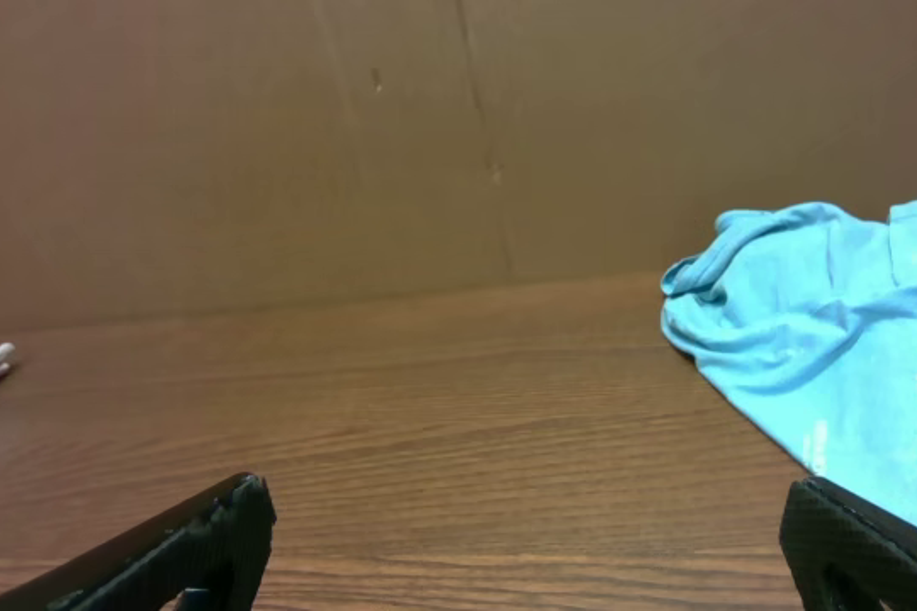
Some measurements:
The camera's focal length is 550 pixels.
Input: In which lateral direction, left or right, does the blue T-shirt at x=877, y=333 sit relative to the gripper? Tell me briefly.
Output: Right, that's it.
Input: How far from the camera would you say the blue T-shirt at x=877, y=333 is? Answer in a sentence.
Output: The depth is 36.4cm.
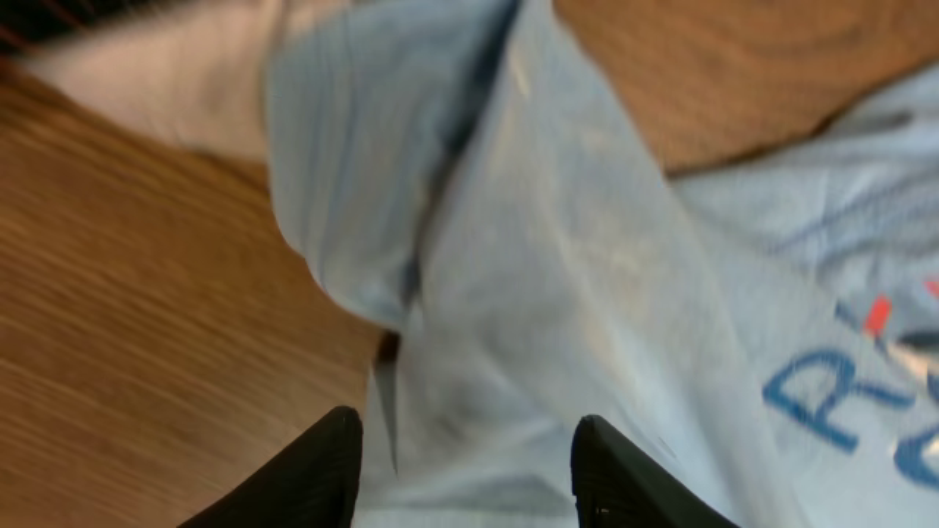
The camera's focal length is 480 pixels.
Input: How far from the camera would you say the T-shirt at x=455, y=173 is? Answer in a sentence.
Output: The depth is 15.5cm.
